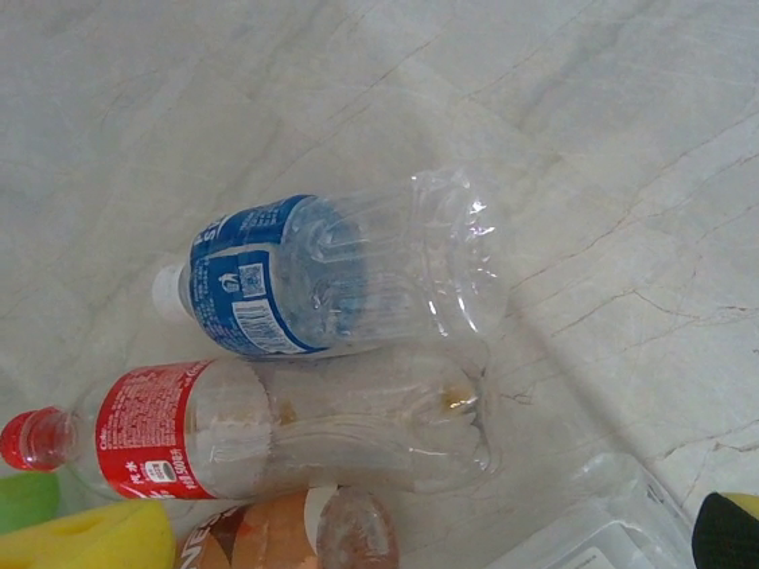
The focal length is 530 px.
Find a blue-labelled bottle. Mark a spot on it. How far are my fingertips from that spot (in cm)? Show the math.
Where the fingertips would meet: at (432, 523), depth ≈ 9.3 cm
Blue-labelled bottle: at (303, 275), depth ≈ 18.9 cm
Ahead = object depth − fingertip depth = 18.9 − 9.3 = 9.6 cm
Right of the fingertips ≈ -4.5 cm
Down from the fingertips ≈ -5.3 cm
Total distance = √(ahead² + right² + down²) = √(9.6² + (-4.5)² + (-5.3)²) = 11.9 cm
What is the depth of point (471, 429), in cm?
19.1
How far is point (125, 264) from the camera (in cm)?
29.0
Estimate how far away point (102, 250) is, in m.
0.295
